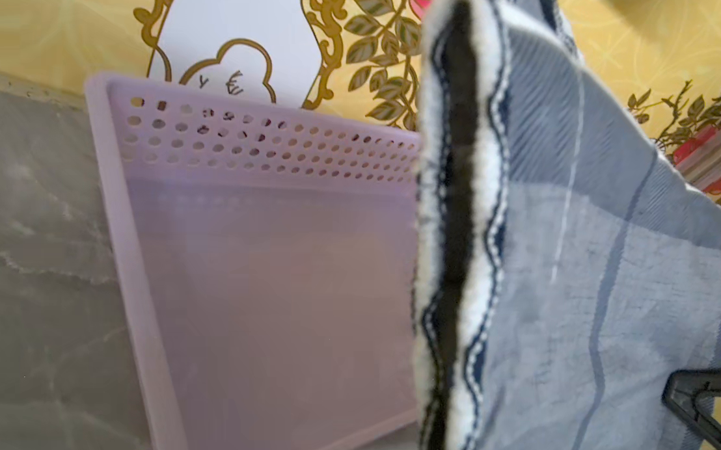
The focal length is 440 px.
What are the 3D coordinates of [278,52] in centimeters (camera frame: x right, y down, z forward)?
(-6.7, -14.2, 42.0)

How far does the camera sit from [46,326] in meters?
0.286

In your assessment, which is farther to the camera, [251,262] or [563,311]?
[251,262]

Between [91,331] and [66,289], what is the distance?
3.1cm

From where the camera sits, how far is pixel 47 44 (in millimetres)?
389

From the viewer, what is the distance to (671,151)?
2.031ft

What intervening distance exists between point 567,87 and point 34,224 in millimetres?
341

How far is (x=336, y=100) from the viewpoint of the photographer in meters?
0.465

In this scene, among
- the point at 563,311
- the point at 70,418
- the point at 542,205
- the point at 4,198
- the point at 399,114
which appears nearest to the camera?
the point at 542,205

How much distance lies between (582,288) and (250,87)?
1.255ft

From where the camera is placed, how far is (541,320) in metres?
0.108

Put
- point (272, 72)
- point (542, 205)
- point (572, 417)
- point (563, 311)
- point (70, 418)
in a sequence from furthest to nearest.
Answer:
point (272, 72), point (70, 418), point (572, 417), point (563, 311), point (542, 205)

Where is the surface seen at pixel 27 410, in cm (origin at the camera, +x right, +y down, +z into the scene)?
(-16.9, 9.2, 25.7)

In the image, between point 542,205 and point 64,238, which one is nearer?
point 542,205

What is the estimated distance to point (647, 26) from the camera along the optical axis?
1.474 feet

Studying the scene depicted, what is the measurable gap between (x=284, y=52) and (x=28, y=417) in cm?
30.7

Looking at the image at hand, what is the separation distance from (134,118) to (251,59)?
12.2 cm

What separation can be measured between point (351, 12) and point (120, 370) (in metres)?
0.311

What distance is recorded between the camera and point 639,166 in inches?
4.74

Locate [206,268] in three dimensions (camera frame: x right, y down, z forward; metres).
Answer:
(-0.109, 0.031, 0.348)

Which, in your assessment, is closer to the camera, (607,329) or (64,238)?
(607,329)

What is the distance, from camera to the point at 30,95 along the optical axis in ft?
1.293

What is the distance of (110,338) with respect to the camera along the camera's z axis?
296 millimetres
